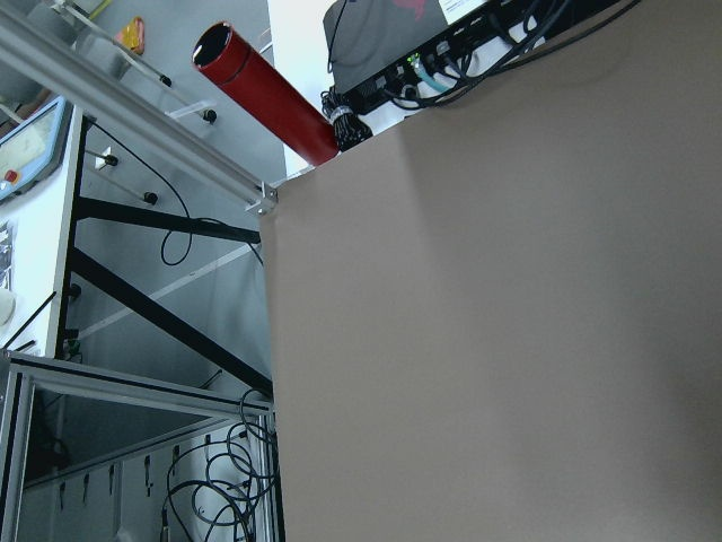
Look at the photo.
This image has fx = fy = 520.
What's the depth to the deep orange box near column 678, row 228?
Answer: not in the image
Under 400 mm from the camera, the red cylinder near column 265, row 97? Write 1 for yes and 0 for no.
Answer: 0
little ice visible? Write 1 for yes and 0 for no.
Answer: 0
